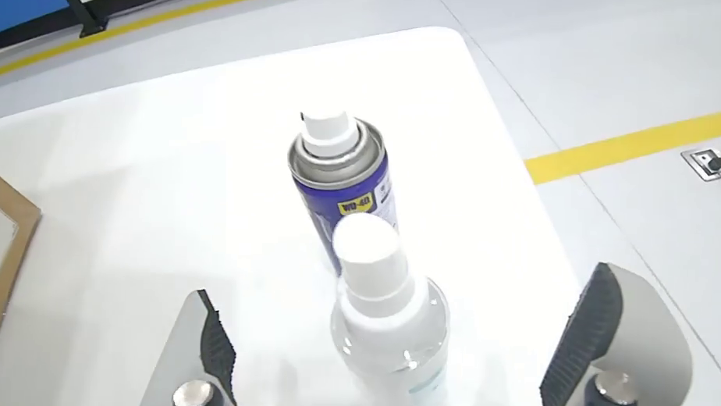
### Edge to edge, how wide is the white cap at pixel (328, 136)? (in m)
0.02 m

